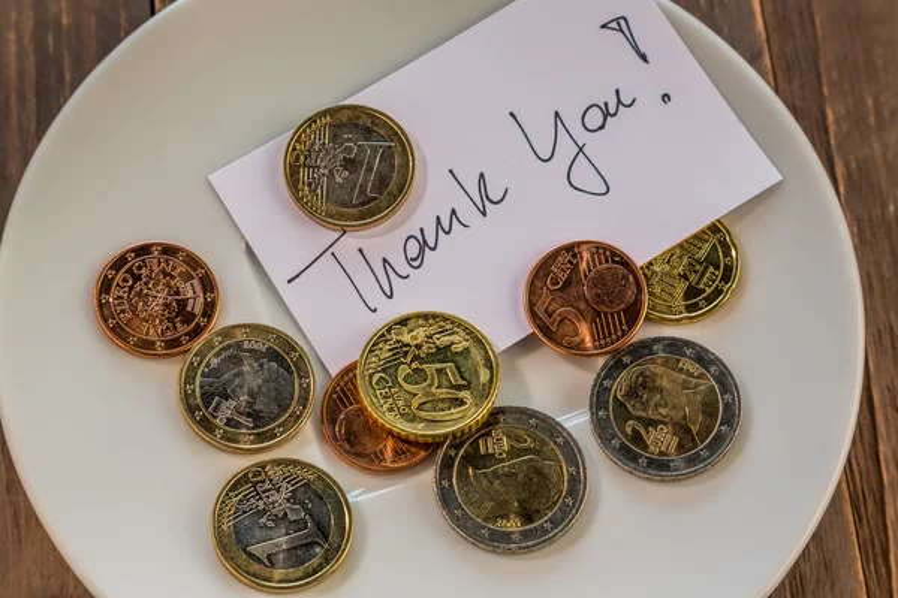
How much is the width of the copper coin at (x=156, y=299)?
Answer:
2.1 cm
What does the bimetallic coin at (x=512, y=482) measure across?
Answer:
About 2.6 cm.
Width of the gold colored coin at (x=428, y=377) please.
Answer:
Somewhere near 2.4 cm.
